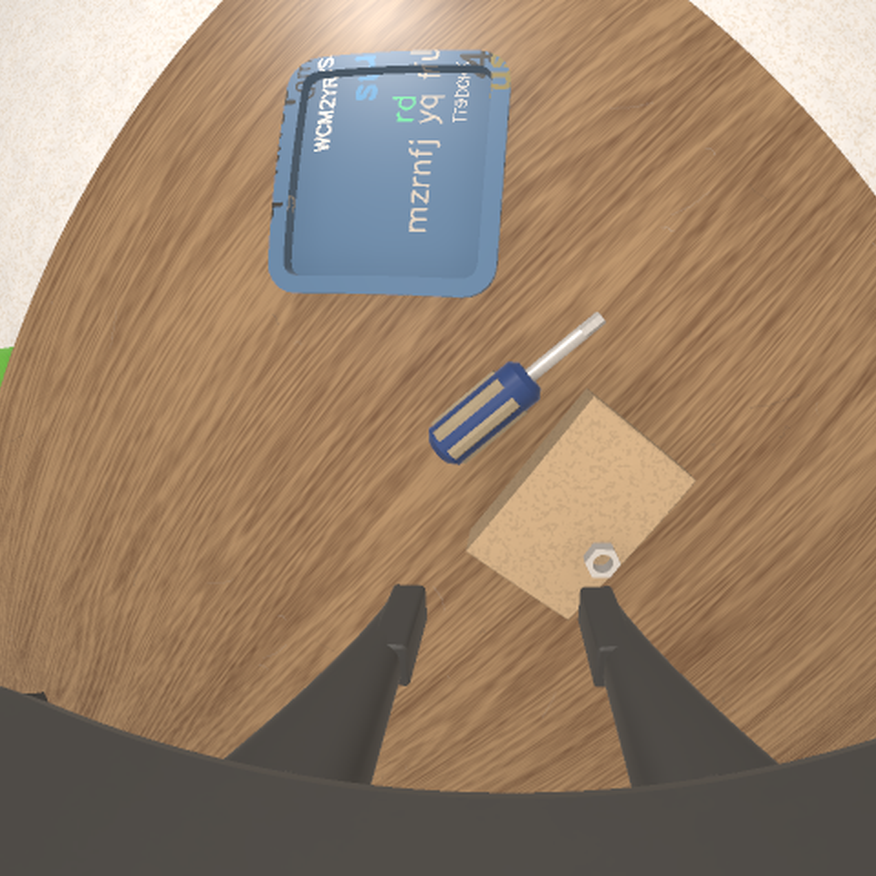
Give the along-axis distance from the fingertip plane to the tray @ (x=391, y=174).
111 millimeters
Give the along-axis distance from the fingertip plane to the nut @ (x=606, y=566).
94 millimeters
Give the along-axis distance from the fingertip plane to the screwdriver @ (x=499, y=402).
98 millimeters
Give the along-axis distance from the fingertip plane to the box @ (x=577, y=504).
96 millimeters
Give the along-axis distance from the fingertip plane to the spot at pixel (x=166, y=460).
124 millimeters
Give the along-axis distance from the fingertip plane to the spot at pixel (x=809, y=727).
125 millimeters
